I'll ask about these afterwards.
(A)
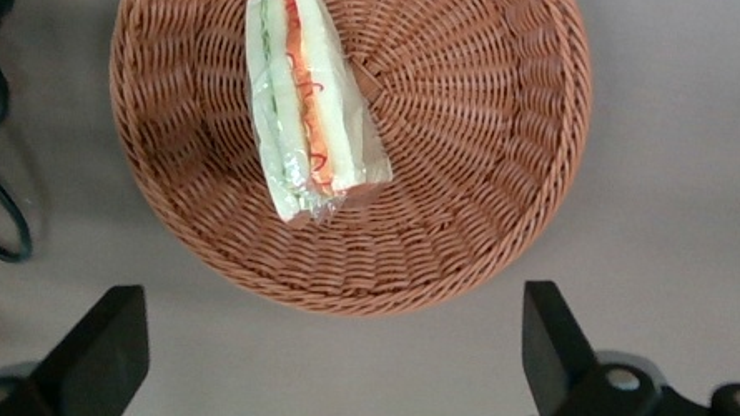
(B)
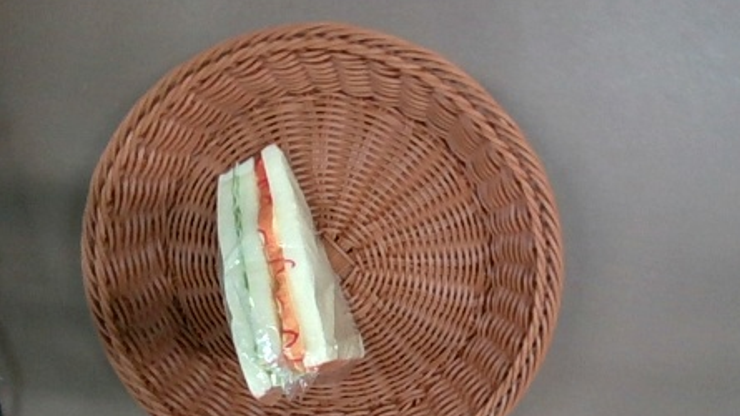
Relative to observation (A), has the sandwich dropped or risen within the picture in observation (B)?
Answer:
Dropped.
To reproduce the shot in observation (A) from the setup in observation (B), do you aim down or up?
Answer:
Down.
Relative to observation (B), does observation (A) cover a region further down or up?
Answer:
Down.
